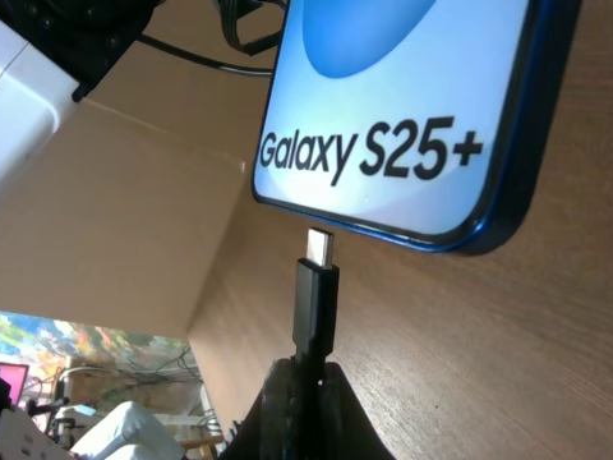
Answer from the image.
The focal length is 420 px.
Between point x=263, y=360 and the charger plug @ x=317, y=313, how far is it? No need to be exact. ~533 mm.
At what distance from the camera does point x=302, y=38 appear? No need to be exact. ~99 mm.
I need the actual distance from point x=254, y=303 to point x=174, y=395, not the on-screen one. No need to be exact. ~2194 mm.
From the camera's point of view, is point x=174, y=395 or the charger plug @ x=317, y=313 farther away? Point x=174, y=395.
